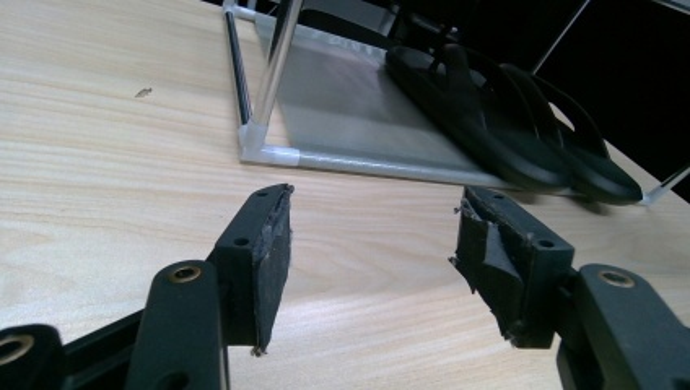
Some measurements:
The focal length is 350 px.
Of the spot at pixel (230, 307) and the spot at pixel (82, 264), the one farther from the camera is the spot at pixel (82, 264).
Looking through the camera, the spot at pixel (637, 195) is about 339 millimeters away.
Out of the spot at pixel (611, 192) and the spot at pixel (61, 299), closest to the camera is the spot at pixel (61, 299).
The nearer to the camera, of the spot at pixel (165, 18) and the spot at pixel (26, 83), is the spot at pixel (26, 83).
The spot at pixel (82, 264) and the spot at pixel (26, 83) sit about 135 millimeters from each other.
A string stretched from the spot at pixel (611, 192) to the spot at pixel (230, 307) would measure 377 millimeters.
